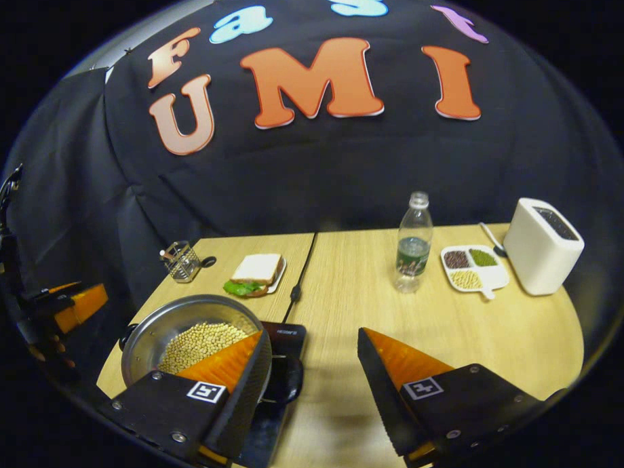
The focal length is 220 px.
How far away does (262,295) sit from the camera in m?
0.42

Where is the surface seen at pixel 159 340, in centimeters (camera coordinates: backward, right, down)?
(-28.2, -28.5, 22.3)

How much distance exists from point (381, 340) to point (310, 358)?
0.722 ft

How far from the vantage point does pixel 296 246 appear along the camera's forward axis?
566 mm

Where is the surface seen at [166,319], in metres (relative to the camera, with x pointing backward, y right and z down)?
(-0.307, -0.271, 0.178)

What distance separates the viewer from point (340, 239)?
0.56 m

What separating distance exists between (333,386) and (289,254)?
0.37 meters

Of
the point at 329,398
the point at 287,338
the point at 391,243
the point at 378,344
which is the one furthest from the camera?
the point at 391,243

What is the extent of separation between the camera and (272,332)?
0.988ft

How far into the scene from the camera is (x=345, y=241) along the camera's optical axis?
0.55m

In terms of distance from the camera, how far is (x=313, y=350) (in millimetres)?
286

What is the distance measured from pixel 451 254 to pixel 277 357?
1.347 ft

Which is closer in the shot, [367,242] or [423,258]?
[423,258]

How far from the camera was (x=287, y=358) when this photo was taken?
0.815 feet

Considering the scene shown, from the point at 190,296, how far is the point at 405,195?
0.55 metres

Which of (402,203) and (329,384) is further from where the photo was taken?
(402,203)

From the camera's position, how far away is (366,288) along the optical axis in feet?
1.28

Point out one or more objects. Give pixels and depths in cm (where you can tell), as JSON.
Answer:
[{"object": "wire holder", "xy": [182, 260]}, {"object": "black induction cooktop", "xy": [287, 332], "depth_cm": 29.8}, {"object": "white appliance", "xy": [543, 246]}, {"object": "black cable", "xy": [296, 289]}, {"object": "wooden table", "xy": [472, 329], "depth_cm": 24.7}, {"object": "steel pot", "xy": [173, 322], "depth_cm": 31.6}]
